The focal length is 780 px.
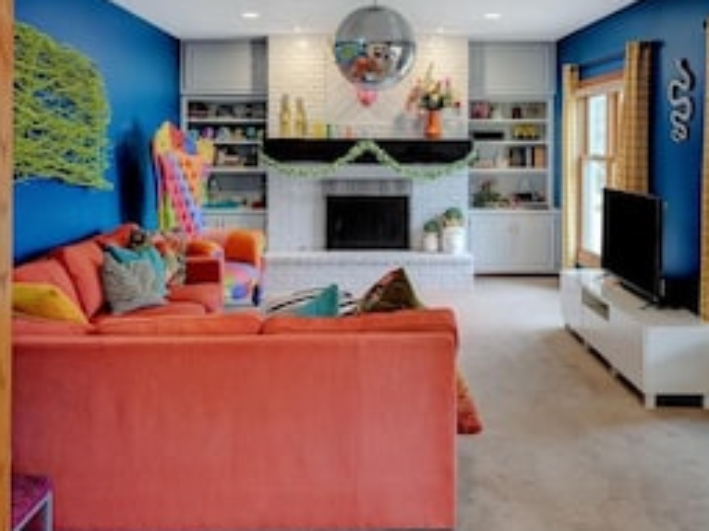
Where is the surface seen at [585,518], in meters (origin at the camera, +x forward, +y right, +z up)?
(3.21, 0.92, -0.98)

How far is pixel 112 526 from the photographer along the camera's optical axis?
3.02 metres

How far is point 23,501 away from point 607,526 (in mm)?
2123

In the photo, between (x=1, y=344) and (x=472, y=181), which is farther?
(x=472, y=181)

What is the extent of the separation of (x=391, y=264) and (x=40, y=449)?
5.04 metres

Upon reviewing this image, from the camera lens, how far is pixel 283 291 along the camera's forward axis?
778cm

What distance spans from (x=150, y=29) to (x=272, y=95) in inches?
53.7

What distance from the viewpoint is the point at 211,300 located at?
5.41 meters

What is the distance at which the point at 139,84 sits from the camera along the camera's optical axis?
667 centimetres

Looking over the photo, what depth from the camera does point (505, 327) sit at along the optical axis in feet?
20.4

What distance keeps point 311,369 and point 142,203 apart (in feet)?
14.9

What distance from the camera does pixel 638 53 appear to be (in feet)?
17.4

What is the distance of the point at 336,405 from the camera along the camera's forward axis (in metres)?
2.95

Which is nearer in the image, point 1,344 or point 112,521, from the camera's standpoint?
point 1,344

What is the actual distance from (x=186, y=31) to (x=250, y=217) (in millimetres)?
2034

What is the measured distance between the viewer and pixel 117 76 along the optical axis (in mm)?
6065

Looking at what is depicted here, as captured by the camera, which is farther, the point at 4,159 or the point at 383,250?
the point at 383,250

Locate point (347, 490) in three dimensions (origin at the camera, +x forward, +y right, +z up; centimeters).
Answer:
(301, -2, -81)

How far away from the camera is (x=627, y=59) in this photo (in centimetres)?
549

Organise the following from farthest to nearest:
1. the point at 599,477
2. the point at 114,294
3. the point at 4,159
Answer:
1. the point at 114,294
2. the point at 599,477
3. the point at 4,159

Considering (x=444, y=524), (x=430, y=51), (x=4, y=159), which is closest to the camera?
(x=4, y=159)

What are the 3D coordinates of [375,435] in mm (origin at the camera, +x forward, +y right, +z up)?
(2969, 80, -606)

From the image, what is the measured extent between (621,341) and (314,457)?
258 centimetres
